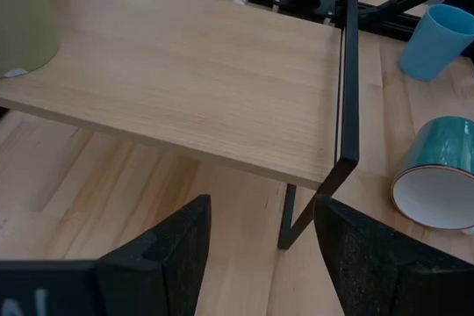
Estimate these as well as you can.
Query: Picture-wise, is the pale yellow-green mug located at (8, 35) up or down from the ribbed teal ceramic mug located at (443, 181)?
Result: up
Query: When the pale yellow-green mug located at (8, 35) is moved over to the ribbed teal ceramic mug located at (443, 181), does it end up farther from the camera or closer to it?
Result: farther
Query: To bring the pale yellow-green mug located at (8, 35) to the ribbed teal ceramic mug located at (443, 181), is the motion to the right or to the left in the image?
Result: right
